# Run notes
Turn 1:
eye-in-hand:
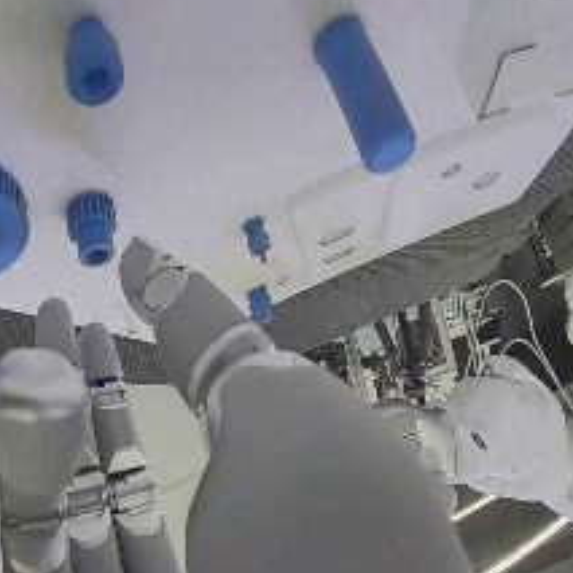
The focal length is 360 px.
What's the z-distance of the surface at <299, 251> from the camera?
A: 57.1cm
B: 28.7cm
B
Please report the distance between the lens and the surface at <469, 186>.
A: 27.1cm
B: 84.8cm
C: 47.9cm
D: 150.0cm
A
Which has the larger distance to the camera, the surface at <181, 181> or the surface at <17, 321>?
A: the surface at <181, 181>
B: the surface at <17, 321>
B
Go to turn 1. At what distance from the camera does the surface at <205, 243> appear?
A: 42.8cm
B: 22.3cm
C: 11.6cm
B
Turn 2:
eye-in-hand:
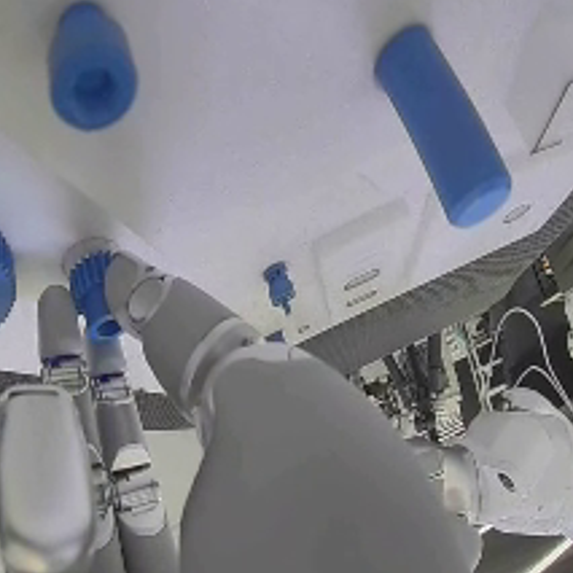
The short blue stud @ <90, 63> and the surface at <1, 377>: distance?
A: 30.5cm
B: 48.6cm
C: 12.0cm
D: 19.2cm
D
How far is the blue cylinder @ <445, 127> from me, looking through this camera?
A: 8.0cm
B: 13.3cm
A
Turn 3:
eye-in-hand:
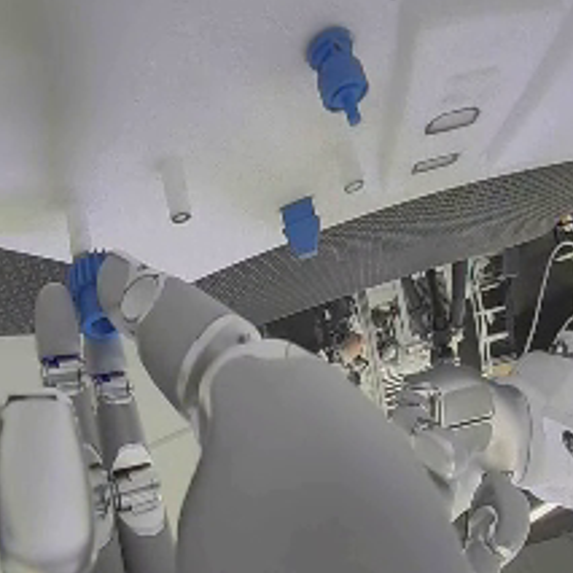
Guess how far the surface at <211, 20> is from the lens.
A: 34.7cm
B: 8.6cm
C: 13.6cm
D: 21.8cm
B
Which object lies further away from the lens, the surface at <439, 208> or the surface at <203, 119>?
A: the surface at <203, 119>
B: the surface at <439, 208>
B
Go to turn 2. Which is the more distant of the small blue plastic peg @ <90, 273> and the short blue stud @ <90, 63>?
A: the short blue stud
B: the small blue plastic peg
B
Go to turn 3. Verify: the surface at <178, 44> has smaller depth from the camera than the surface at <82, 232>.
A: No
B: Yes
B
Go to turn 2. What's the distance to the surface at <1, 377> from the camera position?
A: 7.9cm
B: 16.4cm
B
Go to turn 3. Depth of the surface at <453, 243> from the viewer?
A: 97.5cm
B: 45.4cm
B
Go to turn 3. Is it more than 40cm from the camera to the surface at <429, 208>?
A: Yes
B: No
B
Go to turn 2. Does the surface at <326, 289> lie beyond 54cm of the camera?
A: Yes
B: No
B
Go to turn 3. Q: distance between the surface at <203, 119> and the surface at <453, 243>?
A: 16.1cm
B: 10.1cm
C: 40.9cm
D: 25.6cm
C
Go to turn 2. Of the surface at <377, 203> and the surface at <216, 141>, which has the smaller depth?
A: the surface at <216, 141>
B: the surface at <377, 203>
A
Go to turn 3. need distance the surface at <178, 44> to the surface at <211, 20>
1.0cm
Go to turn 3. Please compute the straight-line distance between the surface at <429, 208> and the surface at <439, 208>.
1.5cm
